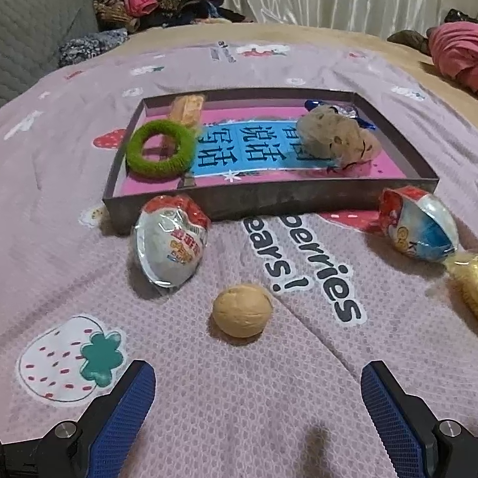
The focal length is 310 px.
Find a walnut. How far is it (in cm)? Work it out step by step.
Position in the image: (242, 311)
Edges: (212, 306), (271, 317)
Span in the image = √((271 - 212)² + (317 - 306)²) = 60 px
Actual span ≈ 3.4 cm
Depth = focal length × actual span / span in the image = 310 × 3.4 / 60 = 17.6 cm
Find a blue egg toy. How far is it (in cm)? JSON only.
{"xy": [421, 233], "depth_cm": 19.4}
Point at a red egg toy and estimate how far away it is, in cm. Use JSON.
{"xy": [171, 245], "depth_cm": 18.5}
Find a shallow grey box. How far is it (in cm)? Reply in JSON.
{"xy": [266, 200], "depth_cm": 24.7}
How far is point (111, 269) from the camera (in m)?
0.209
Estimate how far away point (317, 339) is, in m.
0.179
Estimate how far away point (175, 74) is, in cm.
47.0
